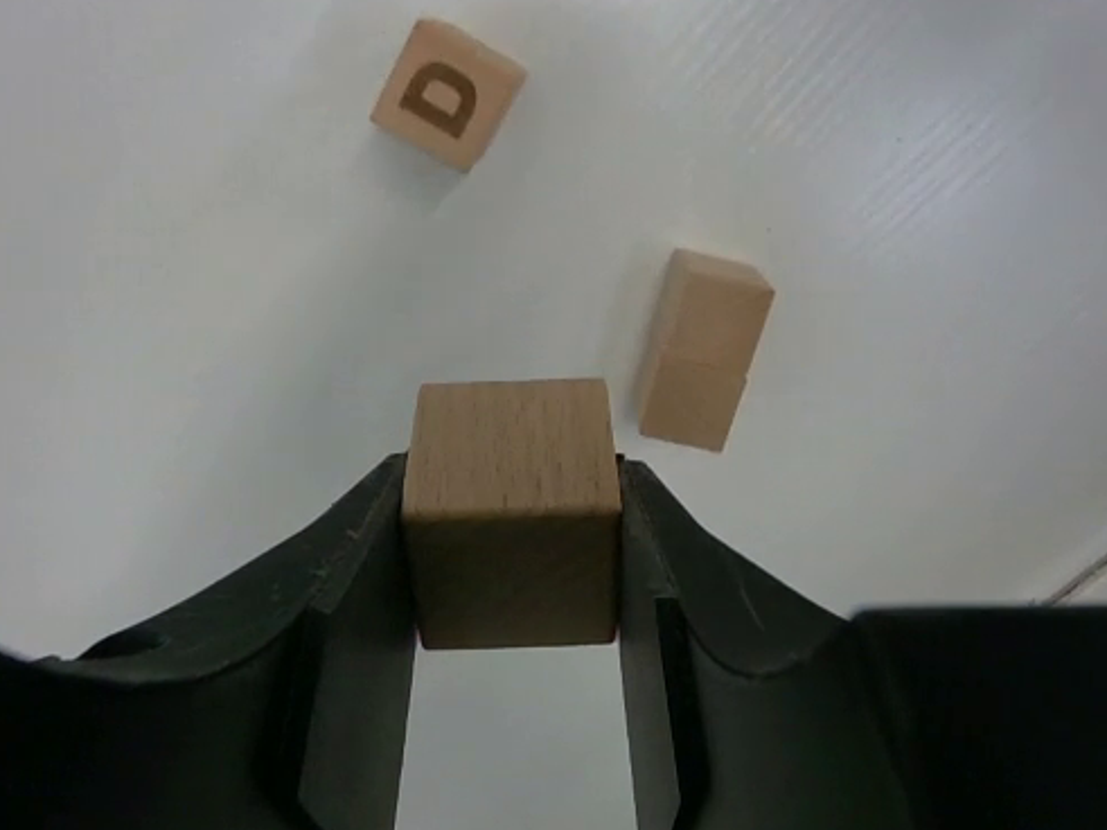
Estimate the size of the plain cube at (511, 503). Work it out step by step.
True size: about 4.0 cm
Endpoints: (507, 384), (516, 645)
Apparent size = sqrt((516 - 507)^2 + (645 - 384)^2) = 261 px
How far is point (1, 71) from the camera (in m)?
0.284
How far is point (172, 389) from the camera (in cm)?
32.6
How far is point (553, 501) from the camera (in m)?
0.121
